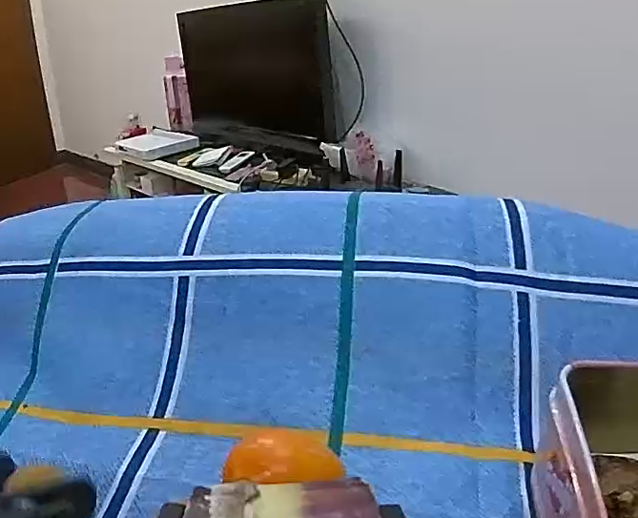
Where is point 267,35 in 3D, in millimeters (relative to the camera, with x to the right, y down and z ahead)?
(-149, -709, 1751)

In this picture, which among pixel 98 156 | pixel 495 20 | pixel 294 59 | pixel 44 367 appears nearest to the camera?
pixel 44 367

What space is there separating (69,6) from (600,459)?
13.098 feet

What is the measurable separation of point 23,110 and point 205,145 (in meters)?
2.654

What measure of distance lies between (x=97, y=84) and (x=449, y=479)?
3592mm

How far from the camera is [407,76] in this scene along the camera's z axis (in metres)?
1.571

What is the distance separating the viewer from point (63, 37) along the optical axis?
3574mm

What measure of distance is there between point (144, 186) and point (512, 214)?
2194 millimetres

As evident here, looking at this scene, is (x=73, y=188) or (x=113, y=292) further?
(x=73, y=188)

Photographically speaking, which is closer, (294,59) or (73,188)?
(294,59)

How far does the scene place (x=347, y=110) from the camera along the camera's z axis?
1773 millimetres

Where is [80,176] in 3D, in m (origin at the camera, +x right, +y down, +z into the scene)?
(-1.658, -0.636, 3.889)

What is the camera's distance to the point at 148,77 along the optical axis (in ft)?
9.053

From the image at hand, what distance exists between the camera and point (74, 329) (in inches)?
10.75

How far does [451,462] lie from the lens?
0.691 ft

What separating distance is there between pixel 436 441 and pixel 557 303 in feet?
0.272

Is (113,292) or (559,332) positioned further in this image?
(113,292)

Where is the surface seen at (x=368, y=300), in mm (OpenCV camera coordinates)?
(22, 18, 257)

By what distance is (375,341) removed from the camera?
24.8 cm

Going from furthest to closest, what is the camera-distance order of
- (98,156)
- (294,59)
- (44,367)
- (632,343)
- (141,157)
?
(98,156)
(141,157)
(294,59)
(44,367)
(632,343)

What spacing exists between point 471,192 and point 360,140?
34.4cm

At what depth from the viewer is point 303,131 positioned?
176.8 centimetres

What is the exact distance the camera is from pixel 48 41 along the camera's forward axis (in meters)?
3.858
